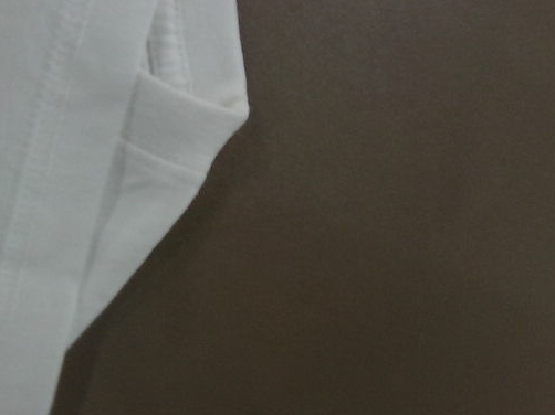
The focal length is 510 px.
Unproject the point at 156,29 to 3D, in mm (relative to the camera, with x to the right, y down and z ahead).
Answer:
(-36, -53, 152)

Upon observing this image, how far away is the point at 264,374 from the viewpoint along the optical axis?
6.52 inches

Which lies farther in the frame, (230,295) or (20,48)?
(230,295)

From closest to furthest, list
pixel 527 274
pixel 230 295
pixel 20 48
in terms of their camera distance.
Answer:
pixel 20 48 → pixel 230 295 → pixel 527 274

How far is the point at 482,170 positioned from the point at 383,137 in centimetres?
4.2

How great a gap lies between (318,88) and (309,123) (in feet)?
0.039

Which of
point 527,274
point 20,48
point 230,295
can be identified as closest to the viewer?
point 20,48

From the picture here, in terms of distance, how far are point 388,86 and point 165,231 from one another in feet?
0.294

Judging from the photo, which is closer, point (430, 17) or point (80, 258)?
point (80, 258)

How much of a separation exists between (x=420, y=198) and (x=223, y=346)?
8.5cm

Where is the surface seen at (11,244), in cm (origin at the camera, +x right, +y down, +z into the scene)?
(-7.4, 1.0, 14.0)

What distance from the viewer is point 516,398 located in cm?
19.4

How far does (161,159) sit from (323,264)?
0.206 ft

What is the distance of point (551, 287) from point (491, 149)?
0.060 meters

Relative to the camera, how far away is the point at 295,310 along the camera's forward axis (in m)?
0.168

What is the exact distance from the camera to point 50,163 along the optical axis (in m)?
0.143

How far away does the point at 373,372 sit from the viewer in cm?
17.7

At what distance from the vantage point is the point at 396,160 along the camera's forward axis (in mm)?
178

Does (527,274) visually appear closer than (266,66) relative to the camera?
No

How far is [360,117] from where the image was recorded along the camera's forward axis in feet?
0.570

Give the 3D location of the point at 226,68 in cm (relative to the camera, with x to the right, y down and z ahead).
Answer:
(-1.6, -4.2, 15.7)

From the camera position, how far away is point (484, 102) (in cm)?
18.7

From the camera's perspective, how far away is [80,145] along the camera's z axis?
0.145 m
